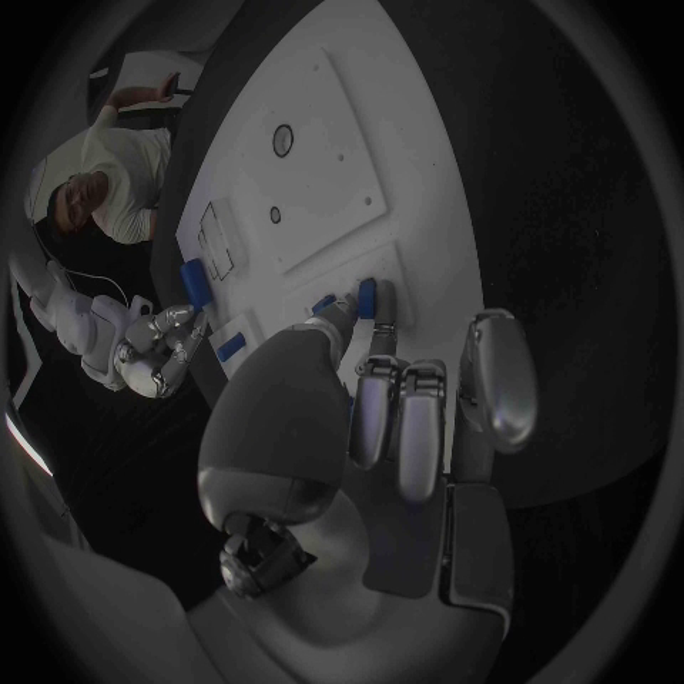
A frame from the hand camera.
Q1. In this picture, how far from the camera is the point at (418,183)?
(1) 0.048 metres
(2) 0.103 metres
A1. (2) 0.103 metres

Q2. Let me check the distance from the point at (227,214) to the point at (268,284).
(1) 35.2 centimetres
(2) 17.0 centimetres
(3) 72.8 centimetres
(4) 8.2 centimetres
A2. (4) 8.2 centimetres

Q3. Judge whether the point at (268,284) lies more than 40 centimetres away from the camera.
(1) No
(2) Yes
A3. (1) No

